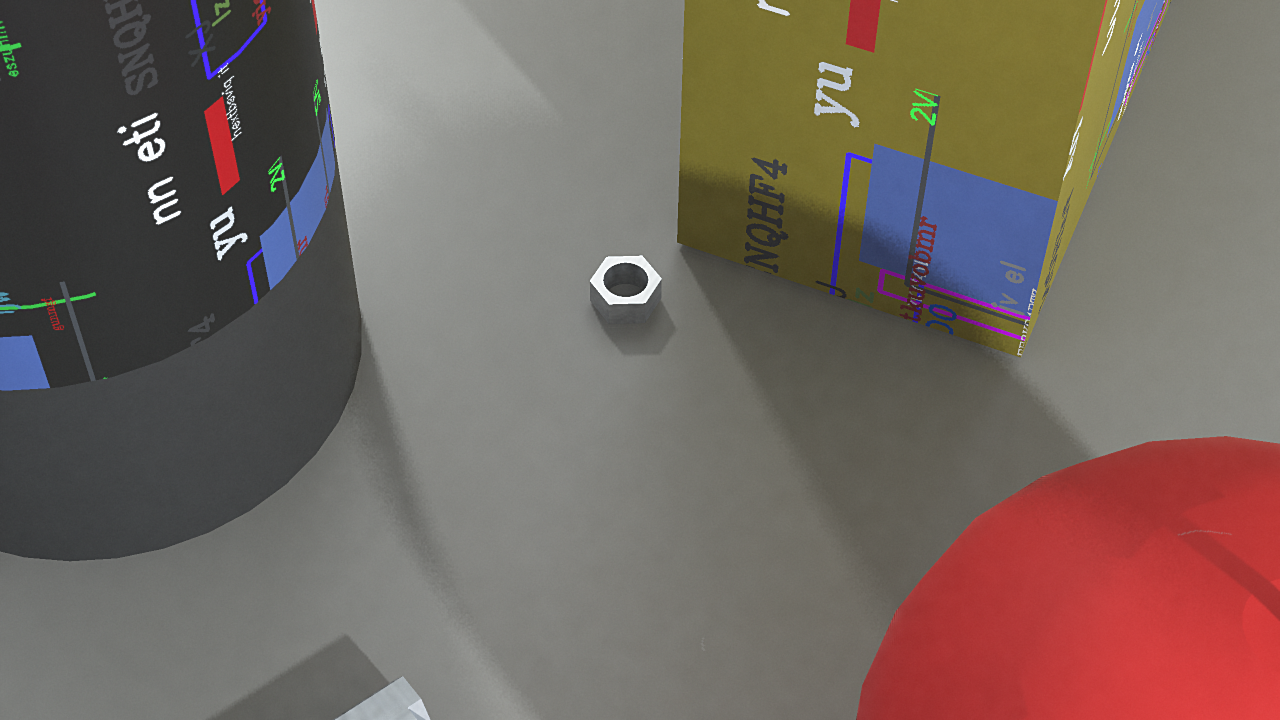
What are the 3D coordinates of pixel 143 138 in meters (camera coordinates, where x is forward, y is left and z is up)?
(0.246, 0.057, 0.026)

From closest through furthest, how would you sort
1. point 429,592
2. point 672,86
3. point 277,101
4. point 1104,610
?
point 1104,610 → point 277,101 → point 429,592 → point 672,86

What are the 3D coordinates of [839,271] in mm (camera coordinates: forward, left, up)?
(329, -31, 14)

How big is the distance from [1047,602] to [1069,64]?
0.09m

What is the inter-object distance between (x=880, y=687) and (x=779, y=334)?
10.4cm

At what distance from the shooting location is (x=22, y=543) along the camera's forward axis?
300 mm

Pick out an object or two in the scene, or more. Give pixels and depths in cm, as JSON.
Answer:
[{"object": "nut", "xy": [625, 274], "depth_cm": 33.4}]

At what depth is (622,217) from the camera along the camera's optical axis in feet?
1.13

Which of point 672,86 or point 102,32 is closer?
point 102,32

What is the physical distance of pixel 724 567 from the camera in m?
0.30

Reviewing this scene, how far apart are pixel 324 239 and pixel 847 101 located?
0.08 metres

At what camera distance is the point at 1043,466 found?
1.031 feet

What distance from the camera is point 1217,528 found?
21.8cm

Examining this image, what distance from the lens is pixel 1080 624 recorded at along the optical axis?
0.21 metres

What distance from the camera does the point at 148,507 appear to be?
11.65 inches

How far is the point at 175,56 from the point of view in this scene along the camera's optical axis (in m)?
0.24

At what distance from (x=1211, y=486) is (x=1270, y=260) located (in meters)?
0.13

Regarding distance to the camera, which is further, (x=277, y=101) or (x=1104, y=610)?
(x=277, y=101)
